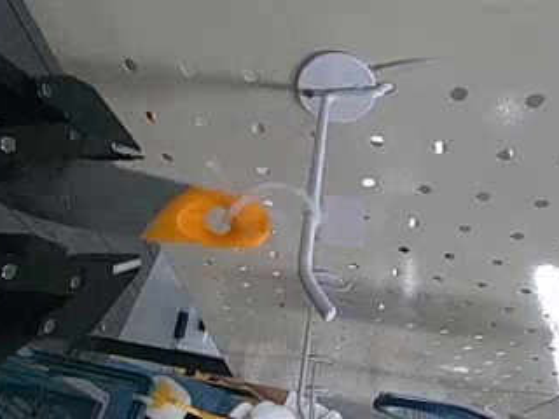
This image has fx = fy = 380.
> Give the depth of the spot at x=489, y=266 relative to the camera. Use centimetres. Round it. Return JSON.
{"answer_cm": 23}
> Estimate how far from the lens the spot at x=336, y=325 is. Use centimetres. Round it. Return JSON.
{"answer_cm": 36}
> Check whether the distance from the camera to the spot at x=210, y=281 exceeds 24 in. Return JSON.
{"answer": false}
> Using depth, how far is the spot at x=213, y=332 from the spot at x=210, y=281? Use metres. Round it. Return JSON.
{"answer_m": 0.14}
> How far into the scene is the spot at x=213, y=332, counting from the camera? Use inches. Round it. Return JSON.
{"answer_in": 18}
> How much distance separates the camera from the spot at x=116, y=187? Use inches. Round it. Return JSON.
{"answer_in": 5}
